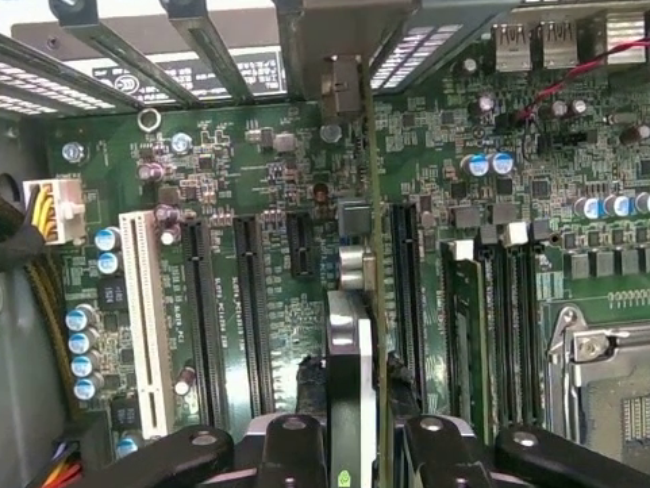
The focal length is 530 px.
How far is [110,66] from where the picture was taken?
13.4cm

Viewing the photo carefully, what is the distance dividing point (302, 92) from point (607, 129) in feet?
0.410

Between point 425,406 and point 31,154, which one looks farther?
point 425,406

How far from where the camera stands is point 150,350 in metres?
0.204

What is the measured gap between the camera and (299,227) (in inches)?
8.25

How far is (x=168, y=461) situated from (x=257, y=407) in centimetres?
12.7

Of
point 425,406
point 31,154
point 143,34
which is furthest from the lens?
point 425,406

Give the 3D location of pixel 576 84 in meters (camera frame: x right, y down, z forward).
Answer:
(0.099, -0.063, 0.206)

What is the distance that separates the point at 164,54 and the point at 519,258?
0.507ft

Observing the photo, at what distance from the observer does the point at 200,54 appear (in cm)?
12.8

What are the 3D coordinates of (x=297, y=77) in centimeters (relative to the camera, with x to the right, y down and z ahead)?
(-0.9, -5.3, 16.7)

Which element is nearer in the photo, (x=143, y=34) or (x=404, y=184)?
(x=143, y=34)

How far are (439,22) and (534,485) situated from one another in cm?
9.2

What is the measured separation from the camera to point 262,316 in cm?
21.5

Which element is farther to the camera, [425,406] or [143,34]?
[425,406]

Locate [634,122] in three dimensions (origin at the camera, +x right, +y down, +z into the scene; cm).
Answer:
(12.6, -5.0, 21.3)

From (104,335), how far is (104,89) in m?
0.099

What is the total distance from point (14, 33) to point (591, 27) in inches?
7.18

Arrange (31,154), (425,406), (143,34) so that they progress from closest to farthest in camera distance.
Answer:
(143,34) → (31,154) → (425,406)

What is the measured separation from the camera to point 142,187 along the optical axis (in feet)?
0.677

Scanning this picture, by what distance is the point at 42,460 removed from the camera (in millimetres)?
197

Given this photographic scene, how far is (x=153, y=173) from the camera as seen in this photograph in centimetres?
20.6

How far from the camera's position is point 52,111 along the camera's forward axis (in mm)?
187
